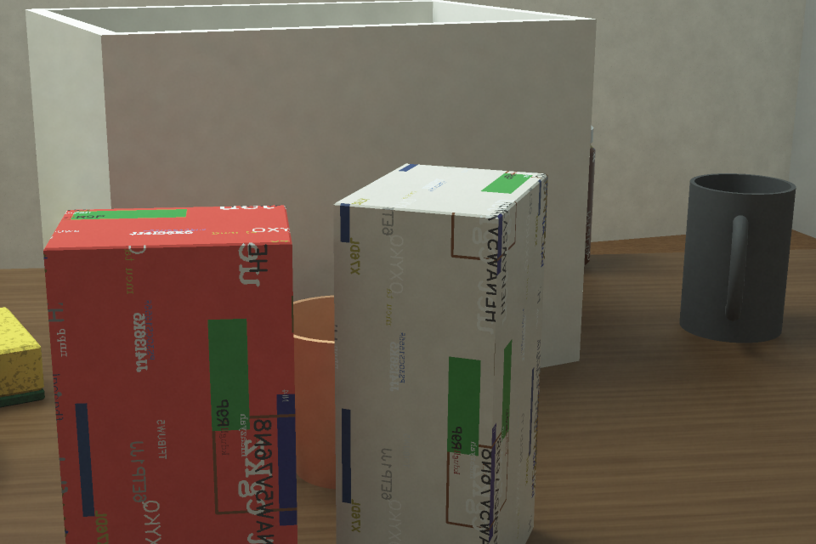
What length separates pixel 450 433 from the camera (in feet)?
1.57

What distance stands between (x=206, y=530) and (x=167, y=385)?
2.49 inches

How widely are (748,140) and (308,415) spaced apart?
3544 millimetres

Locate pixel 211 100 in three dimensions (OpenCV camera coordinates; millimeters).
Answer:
(-103, -90, 637)

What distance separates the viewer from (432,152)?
2.316 feet

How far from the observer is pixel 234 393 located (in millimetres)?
466

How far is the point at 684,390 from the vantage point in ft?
2.45

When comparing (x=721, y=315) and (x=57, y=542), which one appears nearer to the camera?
(x=57, y=542)

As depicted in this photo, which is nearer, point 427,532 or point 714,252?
point 427,532

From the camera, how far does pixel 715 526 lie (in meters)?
0.58

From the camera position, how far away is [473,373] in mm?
468

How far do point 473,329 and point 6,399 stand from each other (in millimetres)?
363

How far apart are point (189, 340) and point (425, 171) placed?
0.440ft

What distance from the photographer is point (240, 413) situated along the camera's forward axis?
469 millimetres

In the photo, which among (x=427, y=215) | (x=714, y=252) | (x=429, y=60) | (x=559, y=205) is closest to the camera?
(x=427, y=215)

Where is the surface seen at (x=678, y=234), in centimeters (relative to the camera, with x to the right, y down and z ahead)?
(87.5, -12.2, 392.4)

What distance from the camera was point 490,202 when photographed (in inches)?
18.52

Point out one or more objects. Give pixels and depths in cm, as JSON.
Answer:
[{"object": "mug", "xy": [736, 257], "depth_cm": 78.2}]
